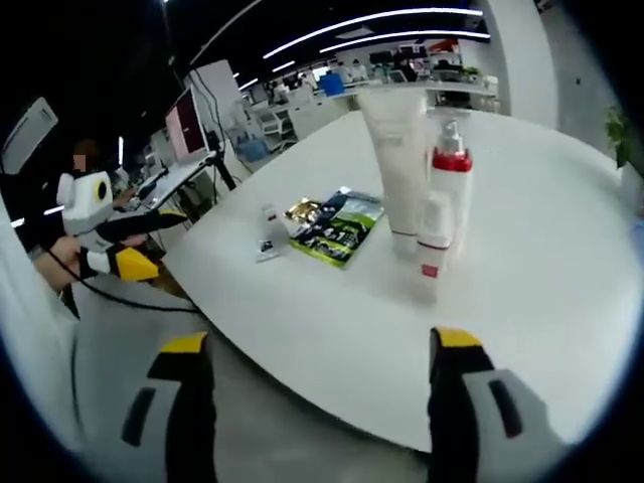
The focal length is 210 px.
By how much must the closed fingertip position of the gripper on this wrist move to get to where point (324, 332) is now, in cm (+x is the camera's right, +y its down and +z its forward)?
(-0.7, 4.1, 7.8)

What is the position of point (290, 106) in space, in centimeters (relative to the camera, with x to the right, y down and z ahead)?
(-44.5, -199.4, 266.0)

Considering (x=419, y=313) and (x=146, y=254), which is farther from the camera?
(x=146, y=254)

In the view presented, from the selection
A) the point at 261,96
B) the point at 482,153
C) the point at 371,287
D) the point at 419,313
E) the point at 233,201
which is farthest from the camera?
the point at 261,96

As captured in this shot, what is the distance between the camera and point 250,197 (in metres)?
0.519

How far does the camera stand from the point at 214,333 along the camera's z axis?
24.8cm

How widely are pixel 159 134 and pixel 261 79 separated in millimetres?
2912

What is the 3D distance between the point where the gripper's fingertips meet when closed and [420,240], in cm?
8.8

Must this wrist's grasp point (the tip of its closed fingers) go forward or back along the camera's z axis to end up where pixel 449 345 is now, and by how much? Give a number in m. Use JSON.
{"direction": "back", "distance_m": 0.057}

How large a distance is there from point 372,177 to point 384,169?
0.750 feet

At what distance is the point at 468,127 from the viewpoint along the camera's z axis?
1.644 ft

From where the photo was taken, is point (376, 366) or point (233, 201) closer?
point (376, 366)

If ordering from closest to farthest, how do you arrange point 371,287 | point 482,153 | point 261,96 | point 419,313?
point 419,313, point 371,287, point 482,153, point 261,96

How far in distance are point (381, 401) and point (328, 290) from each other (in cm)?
14.2

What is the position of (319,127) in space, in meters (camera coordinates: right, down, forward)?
(-0.011, -1.587, 2.666)

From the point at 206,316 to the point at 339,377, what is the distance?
21.6cm

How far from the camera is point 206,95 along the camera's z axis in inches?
126.08

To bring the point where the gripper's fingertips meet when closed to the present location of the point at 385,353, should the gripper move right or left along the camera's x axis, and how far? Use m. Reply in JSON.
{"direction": "right", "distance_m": 0.050}

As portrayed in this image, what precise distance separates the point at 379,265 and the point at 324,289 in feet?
0.239

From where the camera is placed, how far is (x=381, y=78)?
12.697 ft

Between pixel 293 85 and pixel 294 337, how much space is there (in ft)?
18.431

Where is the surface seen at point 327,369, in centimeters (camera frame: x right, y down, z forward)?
(0.7, 12.4, 17.4)

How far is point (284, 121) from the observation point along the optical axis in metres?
3.042

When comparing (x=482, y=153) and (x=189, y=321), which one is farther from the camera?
(x=482, y=153)

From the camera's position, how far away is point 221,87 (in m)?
3.368

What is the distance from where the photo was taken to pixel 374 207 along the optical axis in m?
0.326

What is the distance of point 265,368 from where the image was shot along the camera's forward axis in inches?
7.43
